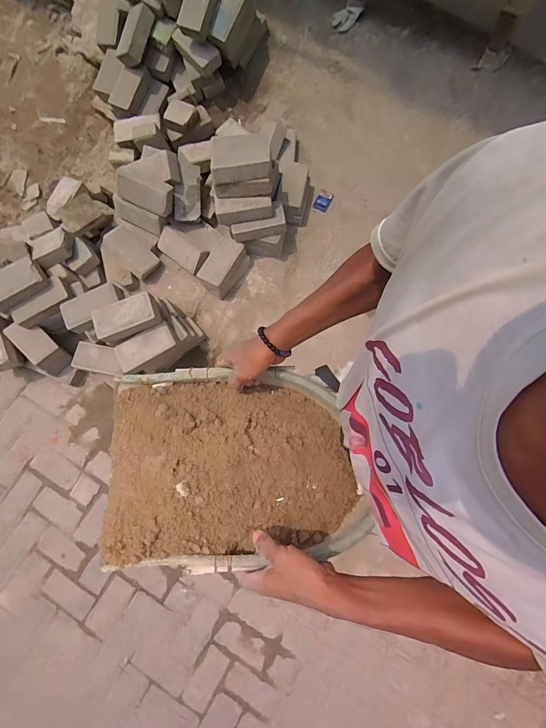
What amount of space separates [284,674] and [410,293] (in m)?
1.409

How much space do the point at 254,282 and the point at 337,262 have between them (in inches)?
13.77

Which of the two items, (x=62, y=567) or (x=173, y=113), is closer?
(x=62, y=567)

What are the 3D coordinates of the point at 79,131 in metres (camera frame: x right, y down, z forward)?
(-0.878, -1.055, 1.609)

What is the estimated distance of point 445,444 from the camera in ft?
0.770

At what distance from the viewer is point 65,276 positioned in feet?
4.497

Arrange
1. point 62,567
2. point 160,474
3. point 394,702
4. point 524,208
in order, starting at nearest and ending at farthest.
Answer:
point 524,208
point 160,474
point 394,702
point 62,567

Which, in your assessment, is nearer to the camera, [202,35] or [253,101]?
[202,35]

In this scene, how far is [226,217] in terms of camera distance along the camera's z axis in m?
1.279

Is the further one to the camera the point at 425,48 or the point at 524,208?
the point at 425,48

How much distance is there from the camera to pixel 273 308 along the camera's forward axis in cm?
141.3

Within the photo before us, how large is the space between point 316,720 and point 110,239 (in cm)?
178.1

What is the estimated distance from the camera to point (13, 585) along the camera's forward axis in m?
1.236

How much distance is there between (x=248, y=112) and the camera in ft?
4.971

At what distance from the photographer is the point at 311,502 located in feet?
1.770

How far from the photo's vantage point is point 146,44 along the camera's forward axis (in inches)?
53.90

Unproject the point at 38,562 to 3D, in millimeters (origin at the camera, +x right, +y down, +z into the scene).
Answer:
(-830, 702, 1256)

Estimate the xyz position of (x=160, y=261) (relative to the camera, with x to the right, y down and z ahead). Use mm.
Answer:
(-461, -420, 1451)

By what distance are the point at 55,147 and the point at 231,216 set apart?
1.003 metres

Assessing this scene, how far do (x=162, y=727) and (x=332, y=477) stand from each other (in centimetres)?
123.3

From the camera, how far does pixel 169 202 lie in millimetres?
1304

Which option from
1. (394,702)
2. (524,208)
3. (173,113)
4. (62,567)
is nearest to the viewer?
(524,208)

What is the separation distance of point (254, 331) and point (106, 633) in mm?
1178
